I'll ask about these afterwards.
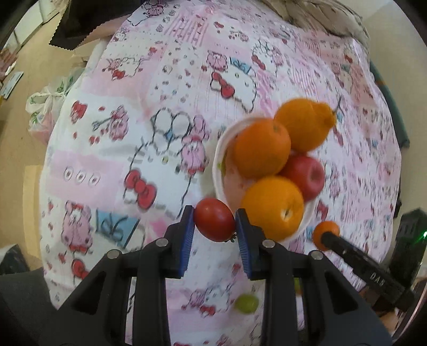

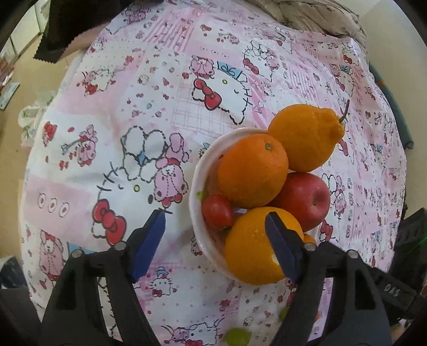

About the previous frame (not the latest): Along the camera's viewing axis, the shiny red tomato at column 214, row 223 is 112 mm out.
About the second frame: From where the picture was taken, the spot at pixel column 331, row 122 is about 135 mm away.
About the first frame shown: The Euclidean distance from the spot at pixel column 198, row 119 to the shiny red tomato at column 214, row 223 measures 156 mm.
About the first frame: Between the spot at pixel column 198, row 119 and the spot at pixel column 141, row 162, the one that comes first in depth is the spot at pixel column 141, row 162.
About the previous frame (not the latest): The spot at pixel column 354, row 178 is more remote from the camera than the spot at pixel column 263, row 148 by 163 mm.
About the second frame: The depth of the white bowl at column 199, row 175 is 167 mm.
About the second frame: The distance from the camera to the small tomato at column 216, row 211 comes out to 153 mm.
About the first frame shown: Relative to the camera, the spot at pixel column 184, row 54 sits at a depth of 235 mm.
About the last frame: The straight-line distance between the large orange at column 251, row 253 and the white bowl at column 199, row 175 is 90 mm.
